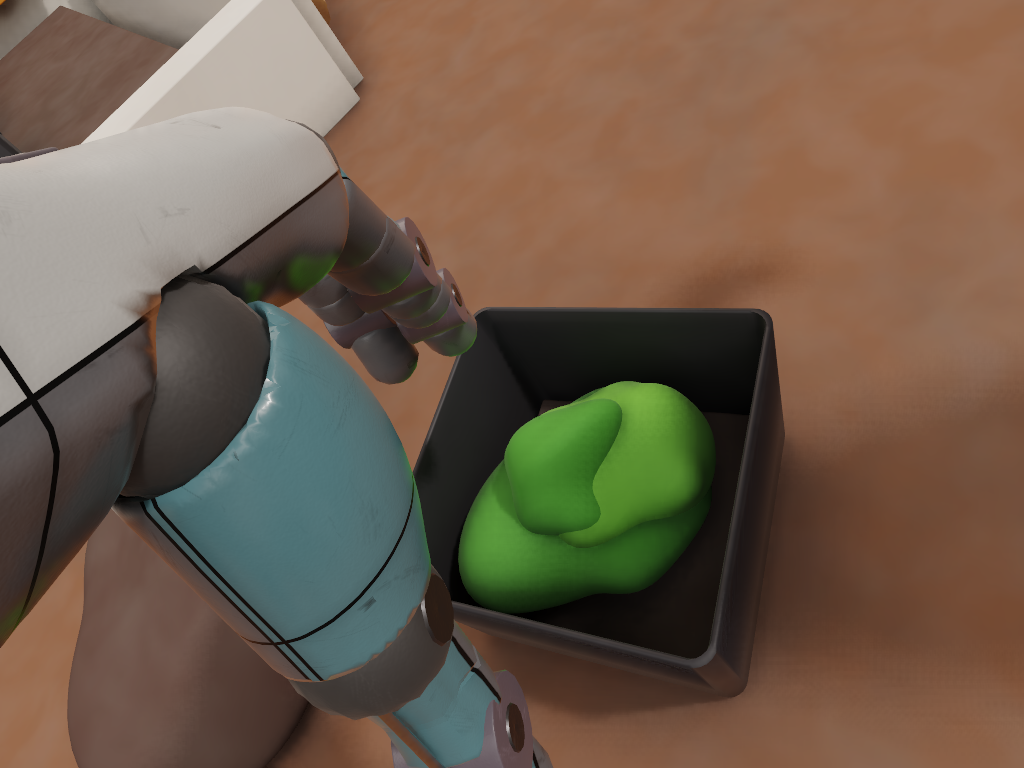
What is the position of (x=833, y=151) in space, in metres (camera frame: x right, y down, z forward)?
(0.204, -0.148, 0.465)

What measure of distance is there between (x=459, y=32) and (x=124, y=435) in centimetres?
74.3

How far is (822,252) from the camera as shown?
0.430 meters

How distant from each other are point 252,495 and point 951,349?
378 millimetres

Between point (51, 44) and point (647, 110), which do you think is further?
point (51, 44)

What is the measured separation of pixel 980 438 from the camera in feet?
1.126

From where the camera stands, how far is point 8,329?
0.233ft

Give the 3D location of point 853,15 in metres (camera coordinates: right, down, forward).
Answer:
(0.243, -0.262, 0.519)

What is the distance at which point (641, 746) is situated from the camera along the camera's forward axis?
0.335 meters

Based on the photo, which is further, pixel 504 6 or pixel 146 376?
pixel 504 6

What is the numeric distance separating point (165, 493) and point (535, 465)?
21.2cm

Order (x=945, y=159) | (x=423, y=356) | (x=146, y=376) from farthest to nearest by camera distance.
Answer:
(x=423, y=356)
(x=945, y=159)
(x=146, y=376)

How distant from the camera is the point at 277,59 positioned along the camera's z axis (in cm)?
67.1

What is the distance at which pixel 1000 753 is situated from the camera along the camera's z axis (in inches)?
11.13

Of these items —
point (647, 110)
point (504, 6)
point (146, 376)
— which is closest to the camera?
point (146, 376)

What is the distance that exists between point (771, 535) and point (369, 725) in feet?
0.770

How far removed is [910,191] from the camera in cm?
42.7

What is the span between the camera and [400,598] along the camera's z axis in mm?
115

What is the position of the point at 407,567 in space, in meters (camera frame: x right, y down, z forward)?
(-0.017, 0.029, 0.116)

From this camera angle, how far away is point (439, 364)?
0.510 meters

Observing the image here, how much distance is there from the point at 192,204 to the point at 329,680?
0.248 feet

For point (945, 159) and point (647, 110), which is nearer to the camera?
point (945, 159)

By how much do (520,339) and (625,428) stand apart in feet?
0.325
